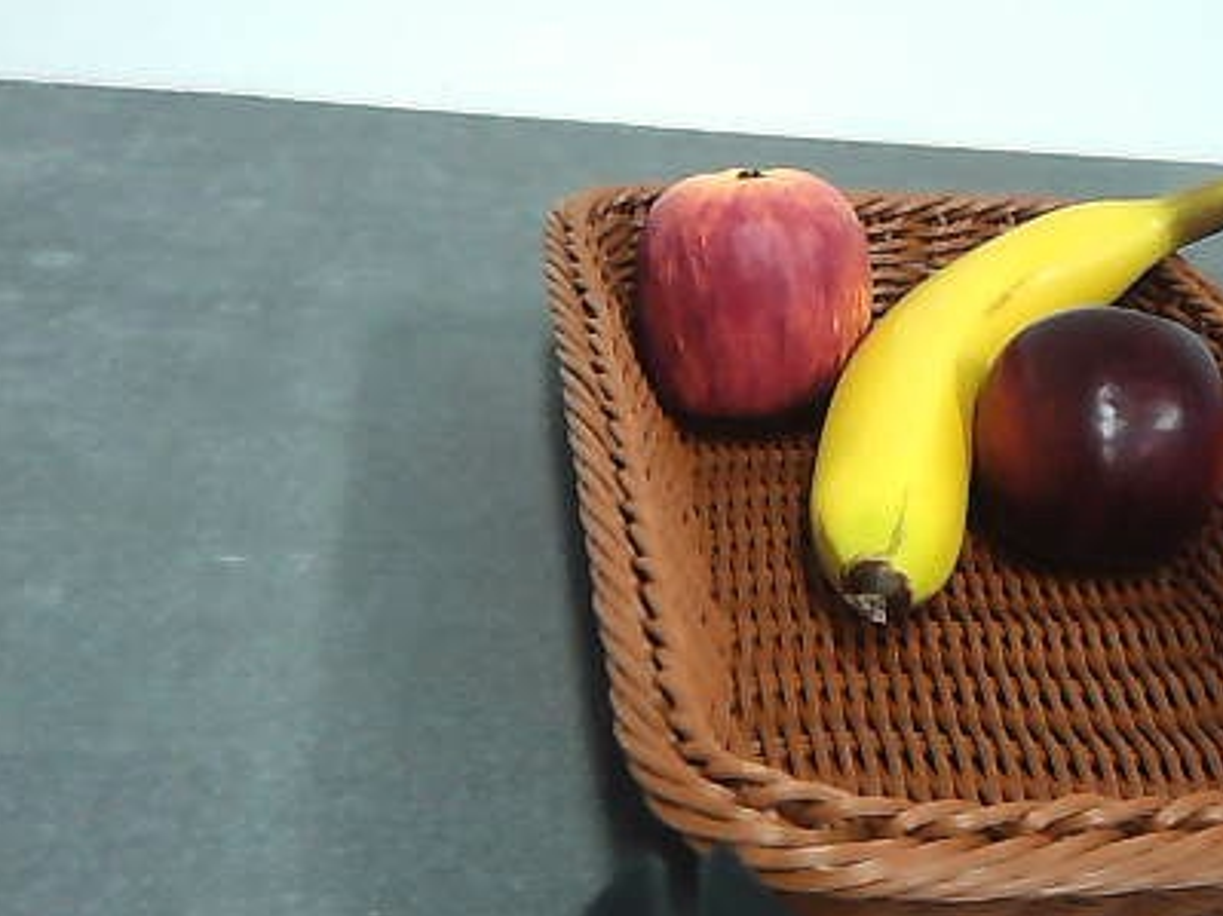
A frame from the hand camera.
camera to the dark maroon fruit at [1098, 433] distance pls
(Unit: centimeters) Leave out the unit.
33.4
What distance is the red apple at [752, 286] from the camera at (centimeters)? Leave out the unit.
37.5
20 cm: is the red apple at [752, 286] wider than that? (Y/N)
N
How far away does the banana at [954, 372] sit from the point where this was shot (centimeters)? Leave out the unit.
36.7
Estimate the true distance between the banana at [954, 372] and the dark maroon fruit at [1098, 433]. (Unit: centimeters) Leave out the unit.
4.7
